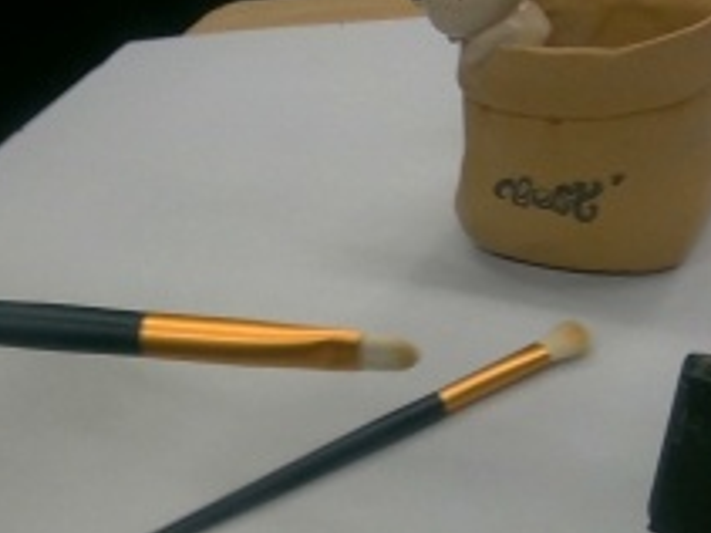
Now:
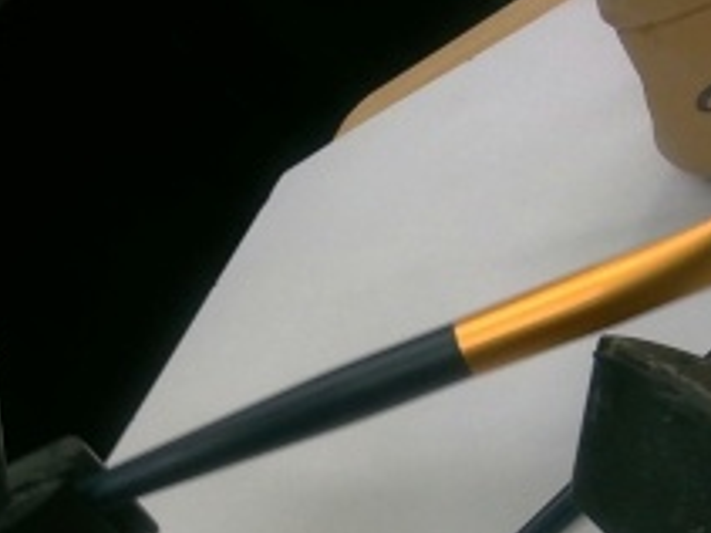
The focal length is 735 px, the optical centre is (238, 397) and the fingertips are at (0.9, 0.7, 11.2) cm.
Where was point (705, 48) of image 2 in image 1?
[516, 148]
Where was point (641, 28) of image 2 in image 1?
[481, 105]
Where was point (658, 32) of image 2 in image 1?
[491, 115]
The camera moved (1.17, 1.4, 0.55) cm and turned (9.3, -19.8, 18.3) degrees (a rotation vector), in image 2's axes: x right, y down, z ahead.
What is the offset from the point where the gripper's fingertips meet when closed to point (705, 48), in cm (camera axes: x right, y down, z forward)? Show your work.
In image 1: (516, 148)
Lens distortion: small
Without the rotation = (516, 148) rotated by (-9.3, 19.8, -18.3) degrees = (737, 113)
Disparity in y = 113 − 48 = 65 px
Pixels from centre = 113 − 397 = -284 px
Depth = (focal length × move down − pixels from centre × move ahead) ÷ disparity = (735 × 1.4 − (-284) × 0.55) ÷ 65 = (1029 − (-156.2)) ÷ 65 = 1185.2 ÷ 65 = 18.2 cm
Right of the camera ≈ 11.7 cm
Down from the camera ≈ -8.8 cm
Offset = (right, down, depth) − fingertips = (11.7, -8.8, 18.2) − (0.9, 0.7, 11.2) = (10.8, -9.5, 7.0) cm
If I closed now, would that point be between the fingertips? no
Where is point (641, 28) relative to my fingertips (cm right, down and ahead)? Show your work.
In image 1: (481, 105)
Lens distortion: small
Without the rotation = (481, 105) rotated by (-9.3, 19.8, -18.3) degrees = (674, 89)
Disparity in y = 89 − 28 = 61 px
Pixels from centre = 89 − 397 = -308 px
Depth = (focal length × move down − pixels from centre × move ahead) ÷ disparity = (735 × 1.4 − (-308) × 0.55) ÷ 61 = (1029 − (-169.4)) ÷ 61 = 1198.4 ÷ 61 = 19.6 cm
Right of the camera = (x − centre x) × depth ÷ focal length = (641 − 238) × 19.6 ÷ 735 = 10.7 cm
Down from the camera = (y − centre y) × depth ÷ focal length = (28 − 397) × 19.6 ÷ 735 = -9.8 cm
Offset = (right, down, depth) − fingertips = (10.7, -9.8, 19.6) − (0.9, 0.7, 11.2) = (9.8, -10.5, 8.4) cm
If I closed now, would that point be between the fingertips? no
